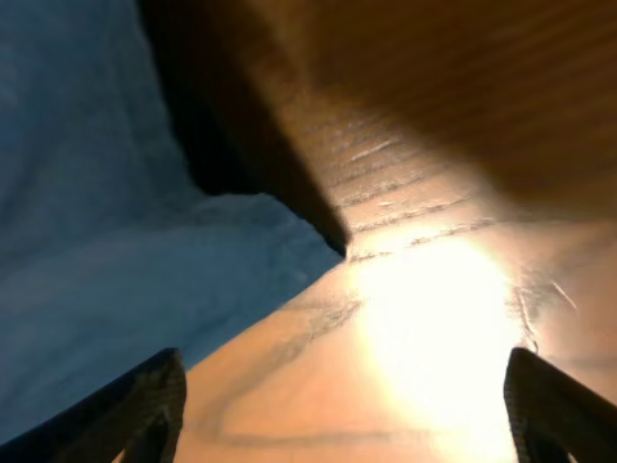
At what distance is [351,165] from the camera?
5.20 inches

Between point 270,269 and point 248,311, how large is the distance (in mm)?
22

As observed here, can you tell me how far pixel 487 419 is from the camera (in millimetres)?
149

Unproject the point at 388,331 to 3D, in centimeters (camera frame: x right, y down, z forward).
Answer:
(2.9, 3.6, 14.9)

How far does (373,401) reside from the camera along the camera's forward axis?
0.162m

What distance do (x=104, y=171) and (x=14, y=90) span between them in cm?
3.9

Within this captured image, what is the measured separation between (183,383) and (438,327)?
0.086 meters

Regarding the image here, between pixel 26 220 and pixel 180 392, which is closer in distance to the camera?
pixel 180 392

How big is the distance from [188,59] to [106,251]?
82mm

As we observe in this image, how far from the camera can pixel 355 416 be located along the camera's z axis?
0.550 ft

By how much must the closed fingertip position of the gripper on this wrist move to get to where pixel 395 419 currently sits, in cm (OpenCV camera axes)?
(2.7, 4.0, 6.8)

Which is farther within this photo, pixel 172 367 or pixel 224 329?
pixel 224 329

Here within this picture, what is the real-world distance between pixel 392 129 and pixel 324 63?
28 mm

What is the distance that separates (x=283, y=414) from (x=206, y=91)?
5.21 inches

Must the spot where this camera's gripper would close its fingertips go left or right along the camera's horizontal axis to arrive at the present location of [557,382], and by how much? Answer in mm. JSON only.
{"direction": "right", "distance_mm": 40}

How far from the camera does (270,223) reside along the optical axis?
14.6 centimetres

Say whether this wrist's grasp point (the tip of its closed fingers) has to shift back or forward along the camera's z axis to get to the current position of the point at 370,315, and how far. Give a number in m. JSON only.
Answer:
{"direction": "forward", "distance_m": 0.054}

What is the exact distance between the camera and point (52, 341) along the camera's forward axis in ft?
0.651

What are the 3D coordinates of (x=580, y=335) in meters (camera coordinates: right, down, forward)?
(0.088, 0.034, 0.127)

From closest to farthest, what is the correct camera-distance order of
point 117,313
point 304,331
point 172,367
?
point 172,367 < point 304,331 < point 117,313

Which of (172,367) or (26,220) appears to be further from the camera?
(26,220)

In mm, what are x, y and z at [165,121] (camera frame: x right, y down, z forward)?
(-48, -37, 146)

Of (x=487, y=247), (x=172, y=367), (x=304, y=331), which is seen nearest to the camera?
(x=172, y=367)

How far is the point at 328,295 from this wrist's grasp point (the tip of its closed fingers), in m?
0.058

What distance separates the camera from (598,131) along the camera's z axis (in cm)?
10.6

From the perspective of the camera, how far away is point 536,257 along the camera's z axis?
0.405 feet

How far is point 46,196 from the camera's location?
0.547 feet
